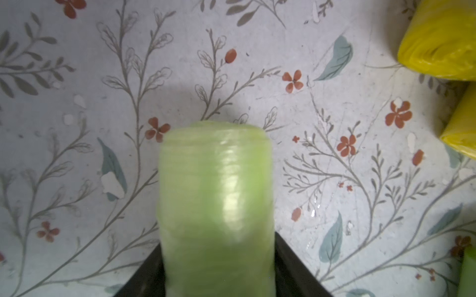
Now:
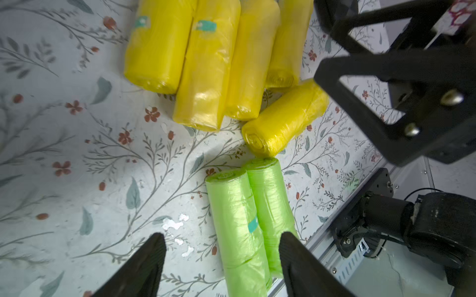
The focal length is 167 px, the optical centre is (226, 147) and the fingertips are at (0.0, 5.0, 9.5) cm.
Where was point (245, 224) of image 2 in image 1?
out of view
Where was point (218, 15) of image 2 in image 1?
out of view
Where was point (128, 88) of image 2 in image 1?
[375, 60]
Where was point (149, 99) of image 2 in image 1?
[402, 86]
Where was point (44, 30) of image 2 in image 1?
out of view
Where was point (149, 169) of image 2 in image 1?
[367, 208]
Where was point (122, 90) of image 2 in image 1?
[365, 62]
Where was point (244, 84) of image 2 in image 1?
out of view
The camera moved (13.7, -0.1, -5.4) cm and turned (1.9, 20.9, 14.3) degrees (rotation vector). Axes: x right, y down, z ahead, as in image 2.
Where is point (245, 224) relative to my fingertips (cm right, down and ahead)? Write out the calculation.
In image 1: out of view, so can't triangulate
Depth ≈ 17.4 cm
Right of the camera ≈ 2.0 cm
Down from the camera ≈ 7.6 cm
From the fingertips = (right, down, depth) - fingertips = (2.0, 7.6, 17.4) - (0.0, 5.0, 9.5) = (2.0, 2.6, 7.9) cm
Would the fingertips close on that exact spot? no
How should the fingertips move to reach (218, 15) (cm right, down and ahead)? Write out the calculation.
In image 1: out of view, so can't triangulate
Depth ≈ 16.7 cm
Right of the camera ≈ -0.8 cm
Down from the camera ≈ -12.4 cm
From the fingertips = (right, down, depth) - fingertips = (-0.8, -12.4, 16.7) - (0.0, 5.0, 9.5) = (-0.8, -17.4, 7.2) cm
Would the fingertips close on that exact spot? no
